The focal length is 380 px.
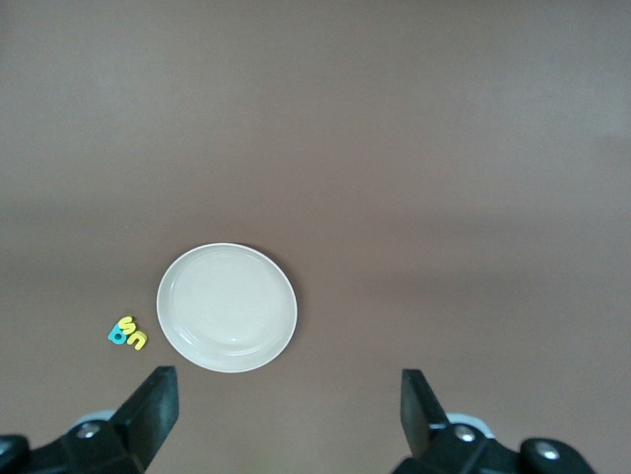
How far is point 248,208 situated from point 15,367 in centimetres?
44.9

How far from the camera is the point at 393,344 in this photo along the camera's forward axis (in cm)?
57.5

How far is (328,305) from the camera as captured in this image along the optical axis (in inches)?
22.04

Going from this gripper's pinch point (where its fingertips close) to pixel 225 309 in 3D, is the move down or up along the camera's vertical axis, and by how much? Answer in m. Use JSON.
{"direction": "down", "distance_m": 0.044}

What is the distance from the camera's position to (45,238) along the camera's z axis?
1.754ft

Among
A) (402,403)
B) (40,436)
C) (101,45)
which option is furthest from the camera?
(40,436)

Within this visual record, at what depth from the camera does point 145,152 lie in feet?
1.660

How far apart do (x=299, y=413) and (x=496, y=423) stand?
317 millimetres

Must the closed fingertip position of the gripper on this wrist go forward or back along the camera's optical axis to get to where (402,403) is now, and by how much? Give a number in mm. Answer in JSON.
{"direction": "back", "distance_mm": 18}

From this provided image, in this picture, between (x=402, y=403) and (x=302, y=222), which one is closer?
(x=402, y=403)

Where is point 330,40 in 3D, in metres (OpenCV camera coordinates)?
(0.016, -0.246, 0.473)

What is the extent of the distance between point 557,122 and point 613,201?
141 mm

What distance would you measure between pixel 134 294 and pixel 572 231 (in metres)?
0.635

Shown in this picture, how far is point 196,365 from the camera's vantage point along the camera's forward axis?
0.585 meters

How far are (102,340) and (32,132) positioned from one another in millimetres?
308

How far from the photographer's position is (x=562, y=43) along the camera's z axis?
1.558ft

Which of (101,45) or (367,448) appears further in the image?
(367,448)

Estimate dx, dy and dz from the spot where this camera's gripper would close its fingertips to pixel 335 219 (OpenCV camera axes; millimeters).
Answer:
(35, -86, 365)

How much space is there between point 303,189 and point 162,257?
0.224 metres

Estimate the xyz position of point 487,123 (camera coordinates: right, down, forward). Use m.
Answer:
(0.223, -0.150, 0.498)

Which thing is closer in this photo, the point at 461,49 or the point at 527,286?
the point at 461,49

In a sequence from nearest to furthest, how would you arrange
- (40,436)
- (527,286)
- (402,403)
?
(402,403), (527,286), (40,436)

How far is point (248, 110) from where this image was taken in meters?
0.493

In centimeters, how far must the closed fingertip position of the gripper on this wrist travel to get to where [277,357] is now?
43.8

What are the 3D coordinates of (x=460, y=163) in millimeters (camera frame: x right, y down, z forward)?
(192, -101, 510)

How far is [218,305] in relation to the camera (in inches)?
21.89

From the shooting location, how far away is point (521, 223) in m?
0.530
